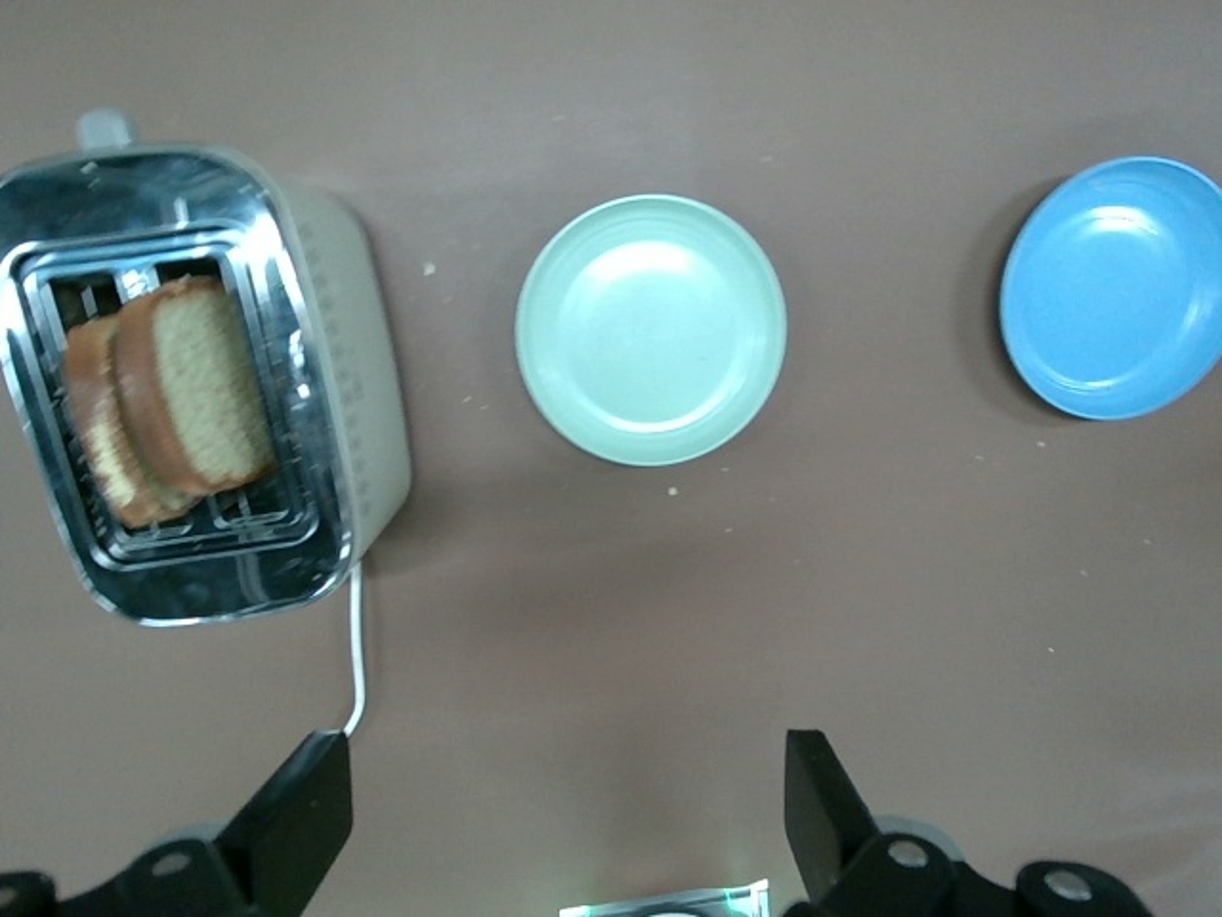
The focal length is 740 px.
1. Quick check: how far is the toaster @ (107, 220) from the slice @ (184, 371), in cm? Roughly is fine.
8 centimeters.
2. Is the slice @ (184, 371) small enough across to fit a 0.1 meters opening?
Yes.
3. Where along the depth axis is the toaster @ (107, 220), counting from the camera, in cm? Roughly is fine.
36 centimeters.
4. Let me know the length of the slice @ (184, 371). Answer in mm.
102 millimeters.
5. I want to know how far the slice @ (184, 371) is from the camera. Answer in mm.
353 millimeters.
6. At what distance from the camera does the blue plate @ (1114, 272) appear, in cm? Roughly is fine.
58 centimeters.
